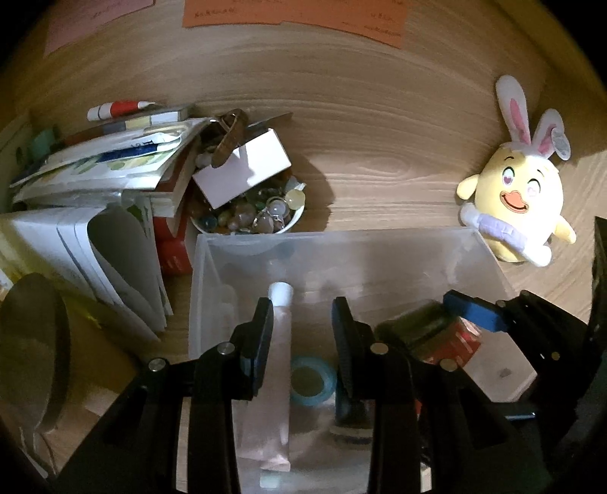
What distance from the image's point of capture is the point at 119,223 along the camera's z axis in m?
0.102

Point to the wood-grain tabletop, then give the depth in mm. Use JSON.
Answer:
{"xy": [379, 133], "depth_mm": 239}

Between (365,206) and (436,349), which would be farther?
(365,206)

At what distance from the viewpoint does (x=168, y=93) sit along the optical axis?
15.7cm

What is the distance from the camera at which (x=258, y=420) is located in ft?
0.371

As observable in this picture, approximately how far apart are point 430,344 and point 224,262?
166mm

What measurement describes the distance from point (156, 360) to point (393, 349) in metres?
0.089

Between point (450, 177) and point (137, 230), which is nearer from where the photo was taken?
point (137, 230)

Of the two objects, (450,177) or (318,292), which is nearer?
(318,292)

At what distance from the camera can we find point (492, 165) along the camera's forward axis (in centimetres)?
25.0

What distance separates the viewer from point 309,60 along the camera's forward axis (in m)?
0.167

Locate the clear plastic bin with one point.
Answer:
(341, 237)

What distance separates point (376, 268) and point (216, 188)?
155 mm

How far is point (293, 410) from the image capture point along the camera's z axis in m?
0.142

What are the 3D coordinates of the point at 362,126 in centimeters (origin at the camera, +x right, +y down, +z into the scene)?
(6.6, -13.2, 23.0)

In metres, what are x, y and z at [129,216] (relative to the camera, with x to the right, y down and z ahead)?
(-0.107, -0.018, 0.114)

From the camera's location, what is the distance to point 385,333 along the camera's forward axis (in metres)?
0.146

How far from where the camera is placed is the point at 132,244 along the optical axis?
0.119 meters

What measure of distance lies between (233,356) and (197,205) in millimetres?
145
